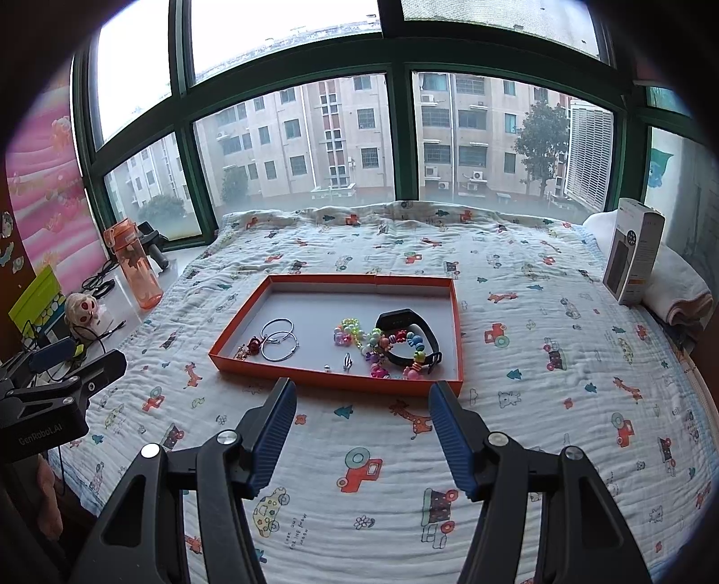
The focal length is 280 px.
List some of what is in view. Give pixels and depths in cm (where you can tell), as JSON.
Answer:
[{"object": "small metal clip", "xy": [346, 360], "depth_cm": 32.2}, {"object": "orange tray", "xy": [335, 380], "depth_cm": 27.7}, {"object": "black wristband", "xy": [411, 331]}]

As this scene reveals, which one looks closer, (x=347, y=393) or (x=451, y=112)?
(x=347, y=393)

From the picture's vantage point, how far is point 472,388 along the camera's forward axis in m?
0.271

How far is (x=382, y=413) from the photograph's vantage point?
0.262 meters

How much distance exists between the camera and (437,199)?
0.633 m

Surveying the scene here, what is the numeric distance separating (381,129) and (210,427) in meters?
0.665

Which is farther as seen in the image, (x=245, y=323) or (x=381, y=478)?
(x=245, y=323)

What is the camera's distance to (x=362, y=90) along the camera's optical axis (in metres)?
0.490

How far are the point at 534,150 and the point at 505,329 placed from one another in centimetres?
50.9

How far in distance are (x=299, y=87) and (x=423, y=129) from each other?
321 millimetres

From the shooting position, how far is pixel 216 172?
665 millimetres

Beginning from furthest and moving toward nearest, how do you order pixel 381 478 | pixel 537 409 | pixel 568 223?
pixel 568 223
pixel 537 409
pixel 381 478

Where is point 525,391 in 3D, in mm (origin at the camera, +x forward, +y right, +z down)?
(255, 180, 89)

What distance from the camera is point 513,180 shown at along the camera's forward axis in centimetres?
56.0

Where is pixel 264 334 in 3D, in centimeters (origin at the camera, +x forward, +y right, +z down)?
(37.7, -13.8, 3.3)

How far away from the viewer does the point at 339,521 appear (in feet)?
0.580

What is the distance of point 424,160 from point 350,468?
63.7 cm

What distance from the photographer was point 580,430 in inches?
7.82
